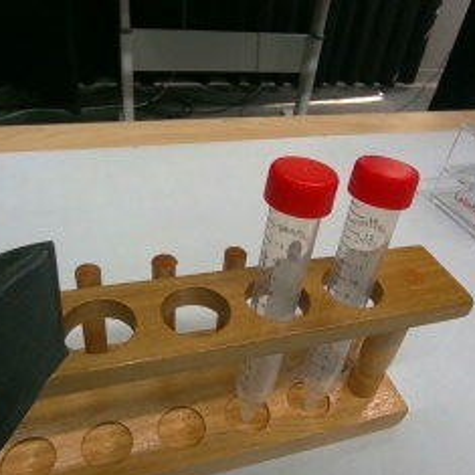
Operator: Where along the depth axis is the wooden tube rack, counting from the camera?
Robot: Approximately 18.6 cm.
Operator: the red cap located at (302,186) how wide
Robot: I'd estimate 2.0 cm.
Operator: What's the range from the camera to the red cap located at (302,186)?
Robot: It's about 12.3 cm away.
